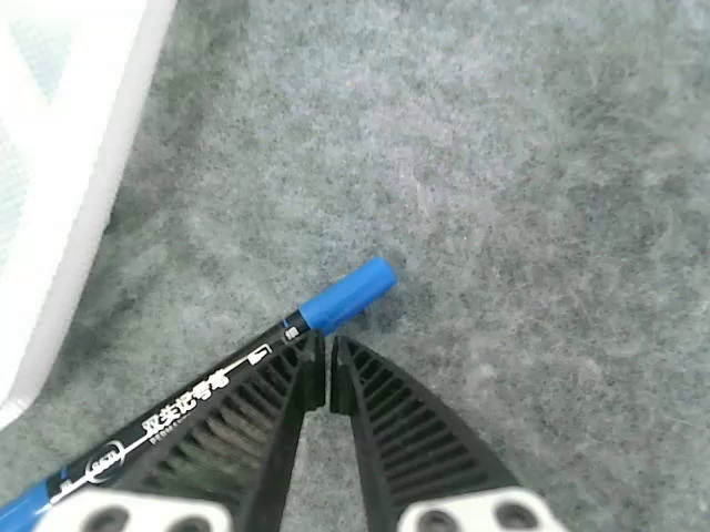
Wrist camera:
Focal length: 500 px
I need to know: is pixel x=174, y=437 nearer the camera than pixel x=518, y=387 is?
A) Yes
B) No
-> A
How much distance separates the camera from pixel x=546, y=176?
A) 7 cm
B) 14 cm
C) 27 cm
D) 52 cm
-> B
What's the camera depth reading for pixel x=621, y=244?
A) 8 cm
B) 14 cm
-> B
Quick one: depth of pixel x=611, y=255?
A) 14 cm
B) 22 cm
-> A
what is distance of pixel x=122, y=349 to the camera
A) 14 cm
B) 8 cm
-> A
What's the z-distance of pixel x=427, y=321 from the camera?
A) 10 cm
B) 14 cm
-> B
